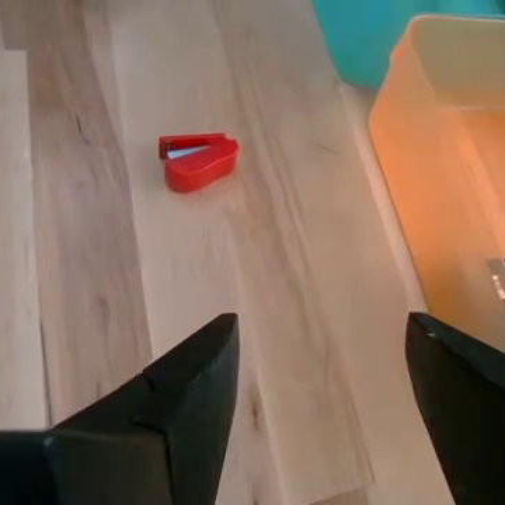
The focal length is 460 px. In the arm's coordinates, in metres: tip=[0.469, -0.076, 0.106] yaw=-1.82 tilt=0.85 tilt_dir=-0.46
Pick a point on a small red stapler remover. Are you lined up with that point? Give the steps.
Small red stapler remover: pixel (198, 156)
Going straight down, the gripper lands at: (251, 398)
Error right in the image ≈ -0.033 m
Error up in the image ≈ 0.111 m
Image right, in the arm's axes = (cos(yaw), sin(yaw)) = (cos(-1.82), sin(-1.82)) = (-0.247, -0.969)
Image up, in the arm's axes = (-sin(yaw), cos(yaw)) = (0.969, -0.247)
Move = error right × image right + error up × image up = -0.033 × (-0.247, -0.969) + 0.111 × (0.969, -0.247) = (0.116, 0.005) m
Target = tip + move = (0.469, -0.076) + (0.116, 0.005) = (0.585, -0.071) m
Distance to move = √(0.116² + 0.005²) = 0.116 m
Lined up (within 0.02 m)? 0.116 ≥ 0.02, so no
